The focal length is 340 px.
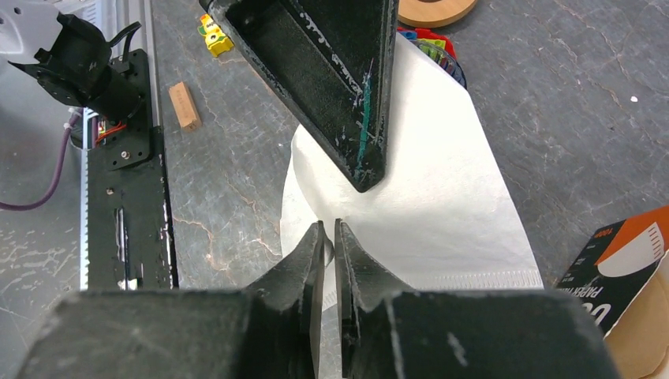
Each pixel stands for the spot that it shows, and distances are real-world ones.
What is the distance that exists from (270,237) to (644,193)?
1.279 feet

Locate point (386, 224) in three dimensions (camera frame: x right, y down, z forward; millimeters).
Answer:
(24, 15, 151)

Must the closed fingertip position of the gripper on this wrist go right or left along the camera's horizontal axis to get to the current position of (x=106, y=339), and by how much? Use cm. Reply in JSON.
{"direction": "left", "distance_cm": 1.9}

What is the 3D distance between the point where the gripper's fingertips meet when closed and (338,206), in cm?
1.1

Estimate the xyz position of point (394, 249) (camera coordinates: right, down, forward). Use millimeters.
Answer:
(27, 26, 153)

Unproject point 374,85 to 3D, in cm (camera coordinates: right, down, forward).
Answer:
(1.5, -3.8, 12.5)

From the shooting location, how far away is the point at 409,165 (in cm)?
14.3

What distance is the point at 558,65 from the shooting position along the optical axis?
39.2 centimetres

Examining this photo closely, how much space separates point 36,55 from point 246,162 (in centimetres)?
23.8

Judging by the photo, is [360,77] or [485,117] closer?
[360,77]

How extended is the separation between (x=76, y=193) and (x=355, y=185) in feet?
1.646

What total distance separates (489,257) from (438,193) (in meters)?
0.035

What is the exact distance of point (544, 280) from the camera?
1.077ft

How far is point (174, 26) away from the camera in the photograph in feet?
1.783

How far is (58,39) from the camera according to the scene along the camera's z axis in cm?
36.5

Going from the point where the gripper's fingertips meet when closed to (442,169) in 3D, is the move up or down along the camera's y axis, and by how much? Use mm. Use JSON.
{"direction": "up", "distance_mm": 26}

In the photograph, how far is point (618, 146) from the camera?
1.155 ft

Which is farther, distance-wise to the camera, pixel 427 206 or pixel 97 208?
pixel 97 208

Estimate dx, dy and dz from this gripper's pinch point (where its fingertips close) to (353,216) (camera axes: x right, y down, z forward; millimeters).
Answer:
(11, -5, 4)

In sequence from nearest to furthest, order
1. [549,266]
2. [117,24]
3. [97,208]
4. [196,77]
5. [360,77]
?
[360,77]
[549,266]
[97,208]
[196,77]
[117,24]

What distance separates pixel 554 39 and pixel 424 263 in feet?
1.309

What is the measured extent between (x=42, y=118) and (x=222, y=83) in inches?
12.29

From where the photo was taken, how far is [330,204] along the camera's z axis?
15.4cm

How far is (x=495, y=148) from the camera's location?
1.238ft

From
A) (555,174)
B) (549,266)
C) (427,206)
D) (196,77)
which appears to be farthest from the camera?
(196,77)

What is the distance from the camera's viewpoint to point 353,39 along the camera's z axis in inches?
4.64
